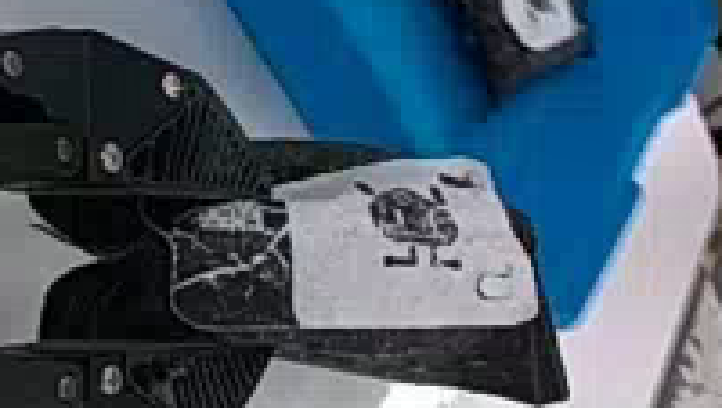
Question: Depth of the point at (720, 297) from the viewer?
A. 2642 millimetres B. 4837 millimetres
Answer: A.

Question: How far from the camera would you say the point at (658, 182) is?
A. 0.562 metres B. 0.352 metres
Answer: A.

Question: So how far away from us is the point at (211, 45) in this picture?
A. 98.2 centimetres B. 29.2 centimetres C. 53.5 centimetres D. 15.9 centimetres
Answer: B.

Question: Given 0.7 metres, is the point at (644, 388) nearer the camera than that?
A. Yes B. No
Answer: A.

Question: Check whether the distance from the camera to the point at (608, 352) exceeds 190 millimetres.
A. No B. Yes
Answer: B.

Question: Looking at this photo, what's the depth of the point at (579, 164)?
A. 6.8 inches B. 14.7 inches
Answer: B.

